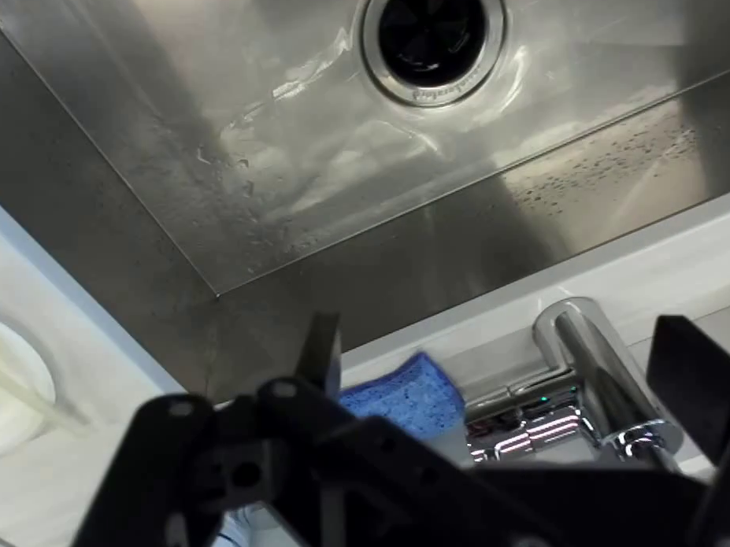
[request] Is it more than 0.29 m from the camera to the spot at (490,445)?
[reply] Yes
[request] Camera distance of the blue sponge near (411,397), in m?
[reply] Approx. 0.426 m
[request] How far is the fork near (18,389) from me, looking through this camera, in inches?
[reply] Approx. 14.4 in
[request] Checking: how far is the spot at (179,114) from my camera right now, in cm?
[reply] Approx. 47.5 cm
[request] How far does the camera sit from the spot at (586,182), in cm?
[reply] Approx. 48.3 cm
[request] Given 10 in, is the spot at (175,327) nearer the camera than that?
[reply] No
